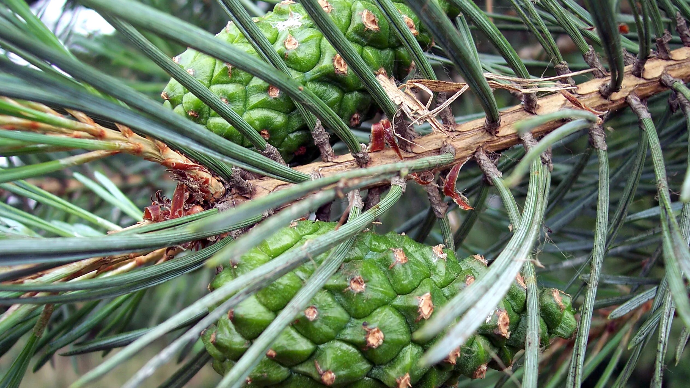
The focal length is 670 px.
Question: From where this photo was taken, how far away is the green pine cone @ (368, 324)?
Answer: 79 millimeters

